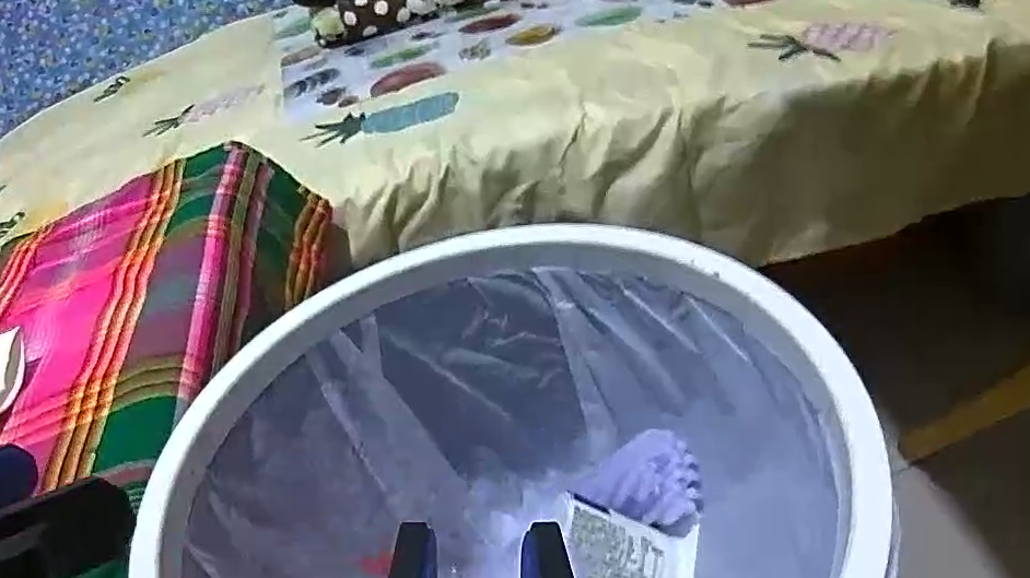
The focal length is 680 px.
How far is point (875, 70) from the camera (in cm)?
52.1
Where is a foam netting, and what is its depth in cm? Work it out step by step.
Pixel: (653, 468)
Endpoints: (630, 519), (664, 429)
Size in pixels = √((664 - 630)² + (519 - 429)²) = 96 px
Real size ≈ 4.1 cm
Depth = focal length · real size / size in pixels = 680 · 4.1 / 96 = 29.0 cm
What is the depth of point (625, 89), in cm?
57.8
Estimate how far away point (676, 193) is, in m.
0.562
